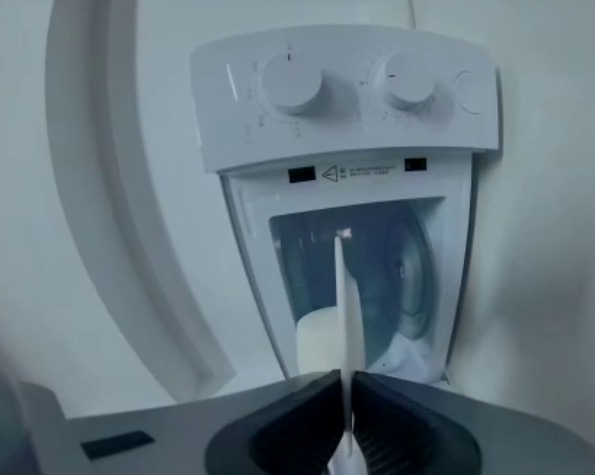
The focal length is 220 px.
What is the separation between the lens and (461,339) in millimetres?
233

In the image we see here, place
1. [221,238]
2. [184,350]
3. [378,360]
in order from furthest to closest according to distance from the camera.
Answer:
[184,350]
[221,238]
[378,360]

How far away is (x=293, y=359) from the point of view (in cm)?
24.3

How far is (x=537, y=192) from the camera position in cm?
11.4

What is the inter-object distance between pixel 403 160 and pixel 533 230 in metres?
0.14

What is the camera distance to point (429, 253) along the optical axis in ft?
0.78

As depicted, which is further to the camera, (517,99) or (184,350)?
(184,350)

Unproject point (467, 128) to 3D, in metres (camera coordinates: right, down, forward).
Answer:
(0.132, -0.096, 0.137)

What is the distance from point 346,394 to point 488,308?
0.22 meters

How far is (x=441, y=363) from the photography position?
258 millimetres

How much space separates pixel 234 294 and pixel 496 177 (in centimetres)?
62.7

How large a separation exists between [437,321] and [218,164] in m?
0.30

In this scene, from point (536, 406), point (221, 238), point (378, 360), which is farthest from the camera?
point (221, 238)

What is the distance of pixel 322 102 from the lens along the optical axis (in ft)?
0.46

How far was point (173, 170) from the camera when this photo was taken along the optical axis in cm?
52.4

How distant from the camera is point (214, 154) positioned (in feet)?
0.51

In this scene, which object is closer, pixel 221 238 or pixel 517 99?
pixel 517 99

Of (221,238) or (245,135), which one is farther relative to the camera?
(221,238)

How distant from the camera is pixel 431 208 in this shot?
0.22 meters

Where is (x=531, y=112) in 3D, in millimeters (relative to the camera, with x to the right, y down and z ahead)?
(182, -115, 105)

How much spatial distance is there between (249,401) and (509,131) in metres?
0.27

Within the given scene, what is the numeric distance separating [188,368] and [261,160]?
0.81 meters

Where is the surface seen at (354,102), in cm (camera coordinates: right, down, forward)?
(3.4, -9.5, 13.8)
